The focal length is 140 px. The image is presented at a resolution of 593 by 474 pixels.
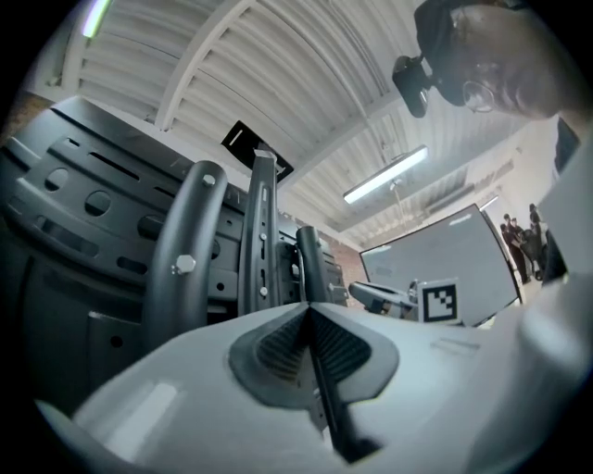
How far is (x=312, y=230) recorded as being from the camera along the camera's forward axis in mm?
289

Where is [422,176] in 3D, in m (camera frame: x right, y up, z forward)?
(2.165, 1.038, 1.893)

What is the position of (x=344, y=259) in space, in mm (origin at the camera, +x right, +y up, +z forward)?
(769, -438, 2375)

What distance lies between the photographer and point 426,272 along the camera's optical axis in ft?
2.597

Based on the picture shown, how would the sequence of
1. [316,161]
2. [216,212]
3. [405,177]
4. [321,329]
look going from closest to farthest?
[321,329] < [216,212] < [316,161] < [405,177]

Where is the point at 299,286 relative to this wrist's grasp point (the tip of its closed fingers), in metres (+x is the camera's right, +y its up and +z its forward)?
(-0.009, -0.041, 0.134)

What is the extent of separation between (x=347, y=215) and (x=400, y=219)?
156.7 centimetres

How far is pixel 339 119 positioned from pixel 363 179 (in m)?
0.968

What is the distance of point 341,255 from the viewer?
2.345 meters

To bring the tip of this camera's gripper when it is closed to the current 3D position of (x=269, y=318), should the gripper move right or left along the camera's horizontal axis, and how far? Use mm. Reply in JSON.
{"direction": "left", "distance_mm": 29}

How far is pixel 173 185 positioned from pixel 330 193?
2.068 m

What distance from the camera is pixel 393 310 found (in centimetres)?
18.4

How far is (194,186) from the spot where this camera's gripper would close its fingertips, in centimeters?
15.2

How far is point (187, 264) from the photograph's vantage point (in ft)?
0.275

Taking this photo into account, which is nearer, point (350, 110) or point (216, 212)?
point (216, 212)

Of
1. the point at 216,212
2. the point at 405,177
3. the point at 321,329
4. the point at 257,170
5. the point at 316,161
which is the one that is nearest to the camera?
the point at 321,329

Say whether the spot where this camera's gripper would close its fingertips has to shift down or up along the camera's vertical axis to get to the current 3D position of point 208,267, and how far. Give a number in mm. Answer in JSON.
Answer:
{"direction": "up", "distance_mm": 26}

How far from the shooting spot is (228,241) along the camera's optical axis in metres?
0.175

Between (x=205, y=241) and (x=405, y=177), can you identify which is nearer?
(x=205, y=241)

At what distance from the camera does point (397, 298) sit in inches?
7.56

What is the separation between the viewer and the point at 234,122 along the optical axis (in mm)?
1043

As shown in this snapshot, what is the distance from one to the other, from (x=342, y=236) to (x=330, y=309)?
292.9 cm

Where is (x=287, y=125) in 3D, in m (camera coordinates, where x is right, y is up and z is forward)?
(-0.126, 1.084, 1.170)

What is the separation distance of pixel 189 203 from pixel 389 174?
175.9cm

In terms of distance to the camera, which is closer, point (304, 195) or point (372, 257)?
point (372, 257)

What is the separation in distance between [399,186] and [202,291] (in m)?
2.843

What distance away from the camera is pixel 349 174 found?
1.801 m
